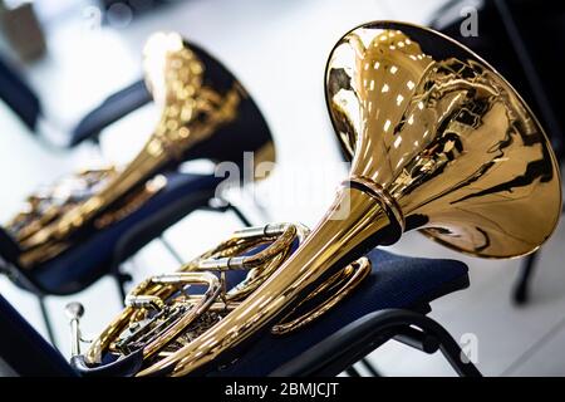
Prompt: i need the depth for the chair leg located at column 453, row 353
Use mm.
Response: From the lens, the chair leg located at column 453, row 353 is about 1361 millimeters away.

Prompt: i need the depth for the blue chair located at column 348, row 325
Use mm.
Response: From the lens, the blue chair located at column 348, row 325 is about 1292 millimeters away.

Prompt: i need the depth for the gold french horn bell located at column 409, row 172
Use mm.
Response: From the lens, the gold french horn bell located at column 409, row 172 is about 1407 millimeters away.

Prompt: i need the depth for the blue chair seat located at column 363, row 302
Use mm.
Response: From the lens, the blue chair seat located at column 363, row 302 is about 1402 millimeters away.

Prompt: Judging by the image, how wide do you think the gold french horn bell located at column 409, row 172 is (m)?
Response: The real width of the gold french horn bell located at column 409, row 172 is roughly 0.270 meters.

